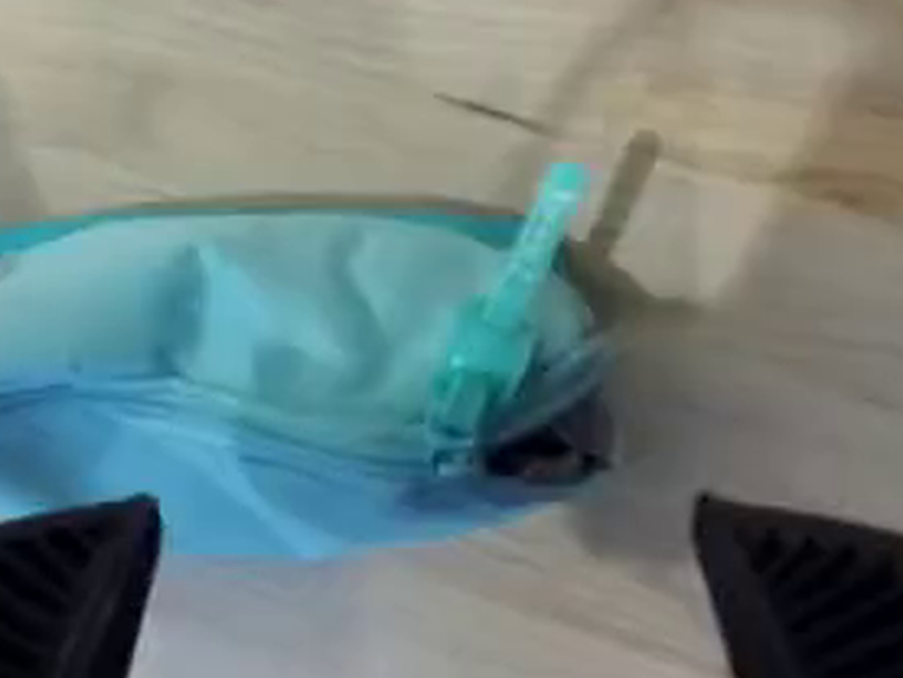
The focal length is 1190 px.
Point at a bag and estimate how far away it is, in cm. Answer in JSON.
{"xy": [304, 369], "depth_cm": 27.1}
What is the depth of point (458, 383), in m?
0.25
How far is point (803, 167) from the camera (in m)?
0.30
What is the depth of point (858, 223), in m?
0.30
